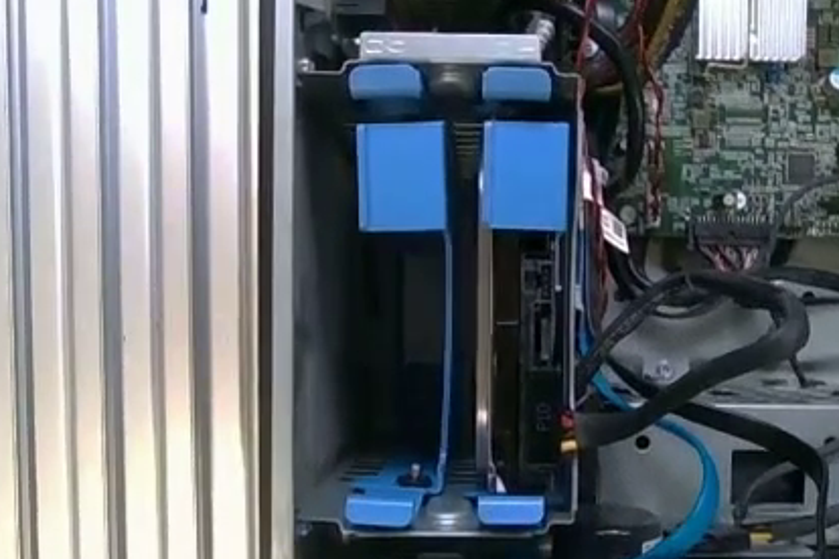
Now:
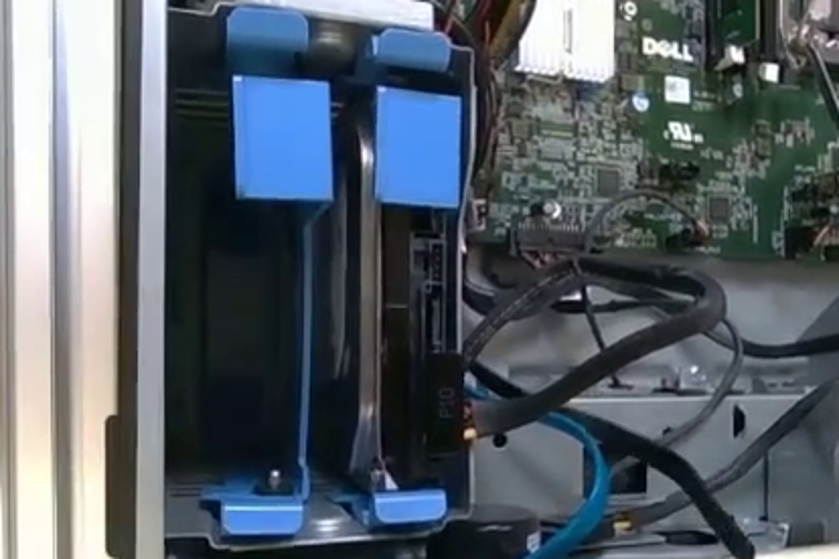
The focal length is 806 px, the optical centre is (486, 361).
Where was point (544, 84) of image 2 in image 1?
[728, 69]
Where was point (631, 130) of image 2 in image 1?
[829, 110]
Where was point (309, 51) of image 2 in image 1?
[431, 92]
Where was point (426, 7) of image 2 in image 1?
[538, 36]
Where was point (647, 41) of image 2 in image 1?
out of view
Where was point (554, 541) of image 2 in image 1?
[652, 552]
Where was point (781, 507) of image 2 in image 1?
out of view
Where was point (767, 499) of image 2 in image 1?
out of view
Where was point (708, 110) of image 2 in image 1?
out of view
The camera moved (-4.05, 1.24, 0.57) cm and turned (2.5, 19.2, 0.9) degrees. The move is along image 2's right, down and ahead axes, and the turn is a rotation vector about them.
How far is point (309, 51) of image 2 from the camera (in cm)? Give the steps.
In image 1: (431, 92)
Lens distortion: small
Without the rotation = (431, 92) rotated by (-2.5, -19.2, -0.9) degrees = (141, 113)
Shift in x = 141 − 309 = -168 px
Pixels from centre = 141 − 486 = -345 px
Depth = (focal length × move right − pixels from centre × move ahead) ÷ shift = (806 × (-4.05) − (-345) × 0.57) ÷ (-168) = (-3264.3 − (-196.65)) ÷ (-168) = -3067.65 ÷ (-168) = 18.3 cm
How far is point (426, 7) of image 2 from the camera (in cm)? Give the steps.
In image 1: (538, 36)
Lens distortion: small
Without the rotation = (538, 36) rotated by (-2.5, -19.2, -0.9) degrees = (259, 67)
Shift in x = 259 − 426 = -167 px
Pixels from centre = 259 − 486 = -227 px
Depth = (focal length × move right − pixels from centre × move ahead) ÷ shift = (806 × (-4.05) − (-227) × 0.57) ÷ (-167) = (-3264.3 − (-129.39)) ÷ (-167) = -3134.91 ÷ (-167) = 18.8 cm
